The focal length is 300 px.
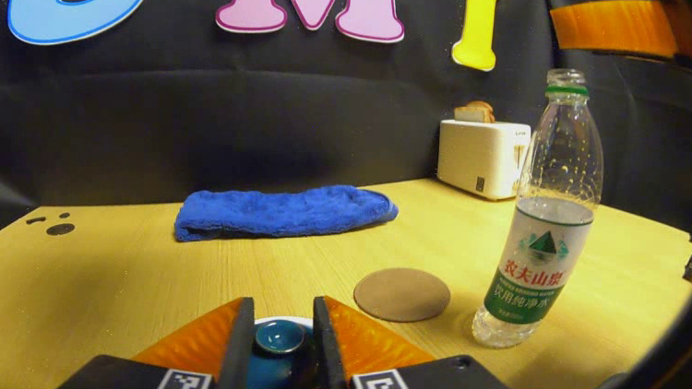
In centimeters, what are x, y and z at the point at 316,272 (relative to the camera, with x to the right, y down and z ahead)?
(-3.0, 9.9, 31.9)

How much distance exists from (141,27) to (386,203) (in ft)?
1.604

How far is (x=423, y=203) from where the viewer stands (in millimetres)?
545

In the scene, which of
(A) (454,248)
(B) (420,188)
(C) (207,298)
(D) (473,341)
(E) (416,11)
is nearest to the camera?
(D) (473,341)

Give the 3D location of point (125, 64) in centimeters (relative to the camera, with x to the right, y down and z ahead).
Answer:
(-32.9, -22.5, 31.4)

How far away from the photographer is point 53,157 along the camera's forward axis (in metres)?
0.331

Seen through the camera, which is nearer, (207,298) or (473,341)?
(473,341)

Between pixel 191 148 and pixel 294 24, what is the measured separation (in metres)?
0.301

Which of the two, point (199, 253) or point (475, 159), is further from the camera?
point (475, 159)

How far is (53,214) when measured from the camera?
35.8 cm

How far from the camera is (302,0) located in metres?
0.385

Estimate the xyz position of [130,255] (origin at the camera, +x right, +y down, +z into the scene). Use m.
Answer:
(-0.269, 0.100, 0.299)

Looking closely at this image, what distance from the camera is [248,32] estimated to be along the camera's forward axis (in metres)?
0.379

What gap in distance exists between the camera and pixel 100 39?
268 millimetres

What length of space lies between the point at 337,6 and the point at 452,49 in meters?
0.267

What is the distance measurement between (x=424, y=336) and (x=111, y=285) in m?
0.315

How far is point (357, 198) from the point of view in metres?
0.478

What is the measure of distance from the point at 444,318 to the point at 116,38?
1.919 ft

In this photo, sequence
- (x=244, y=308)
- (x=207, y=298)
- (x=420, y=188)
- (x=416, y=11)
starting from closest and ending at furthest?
(x=244, y=308) < (x=207, y=298) < (x=416, y=11) < (x=420, y=188)

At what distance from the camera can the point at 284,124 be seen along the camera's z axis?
1.598 ft

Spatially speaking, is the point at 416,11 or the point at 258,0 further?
the point at 416,11

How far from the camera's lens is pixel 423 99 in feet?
1.869

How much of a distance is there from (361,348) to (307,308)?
0.164 meters
